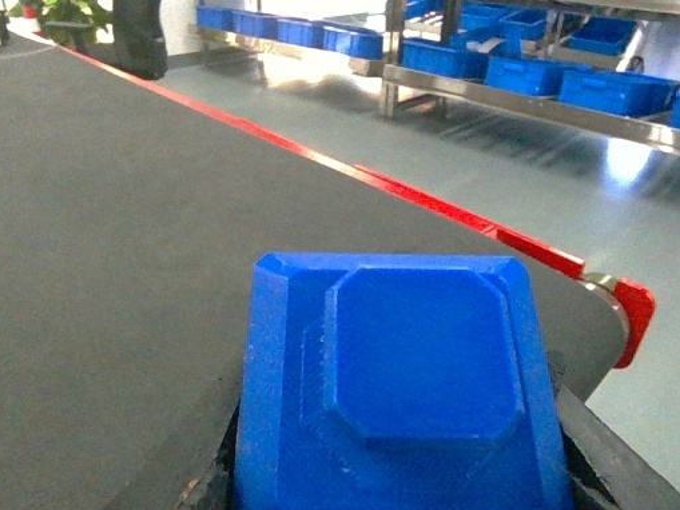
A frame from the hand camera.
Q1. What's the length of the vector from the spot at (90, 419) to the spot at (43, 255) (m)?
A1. 0.24

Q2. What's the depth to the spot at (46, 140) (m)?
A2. 0.79

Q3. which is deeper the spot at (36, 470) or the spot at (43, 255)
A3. spot at (43, 255)

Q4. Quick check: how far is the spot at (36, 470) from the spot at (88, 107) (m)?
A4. 0.76

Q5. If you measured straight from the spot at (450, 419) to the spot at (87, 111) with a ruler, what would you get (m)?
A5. 0.99

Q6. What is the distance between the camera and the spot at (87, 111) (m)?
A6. 0.91

